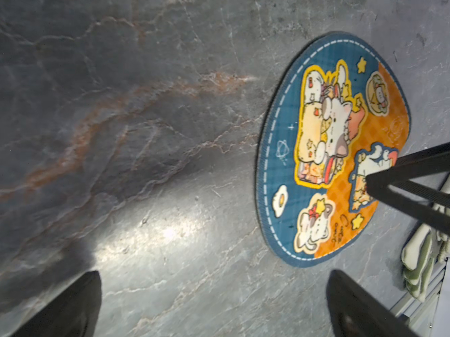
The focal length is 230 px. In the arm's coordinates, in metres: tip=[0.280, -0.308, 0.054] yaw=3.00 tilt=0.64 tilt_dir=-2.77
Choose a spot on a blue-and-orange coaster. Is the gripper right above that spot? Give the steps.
Blue-and-orange coaster: pixel (335, 134)
Where the gripper would land: (170, 244)
Gap right in the picture ~ 0.135 m
Gap up in the picture ~ 0.050 m
Picture right, in the arm's axes = (cos(yaw), sin(yaw)) = (cos(3.00), sin(3.00)) = (-0.990, 0.141)
Picture up, in the arm's axes = (-sin(yaw), cos(yaw)) = (-0.141, -0.990)
Move = gap right * picture right + gap up * picture up = 0.135 * (-0.990, 0.141) + 0.050 * (-0.141, -0.990) = (-0.141, -0.030) m
Target = tip + move = (0.280, -0.308) + (-0.141, -0.030) = (0.139, -0.338) m
Length of the move = sqrt((-0.141)**2 + (-0.030)**2) = 0.144 m
Lined up (within 0.02 m)? 0.144 >= 0.02, so no
